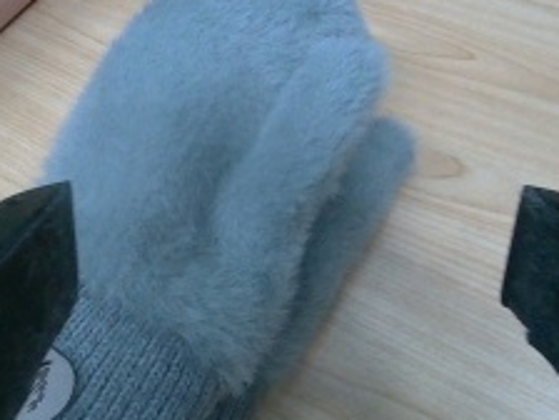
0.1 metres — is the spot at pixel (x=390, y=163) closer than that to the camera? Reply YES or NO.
NO
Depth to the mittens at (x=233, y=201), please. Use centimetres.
About 17.2 centimetres from the camera.
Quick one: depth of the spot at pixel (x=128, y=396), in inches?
It's 6.0 inches away.
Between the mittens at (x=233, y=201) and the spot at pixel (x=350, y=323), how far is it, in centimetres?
Somewhere around 6.2 centimetres.
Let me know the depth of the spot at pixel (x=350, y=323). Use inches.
I'd say 7.7 inches.
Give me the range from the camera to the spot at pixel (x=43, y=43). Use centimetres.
About 27.7 centimetres from the camera.
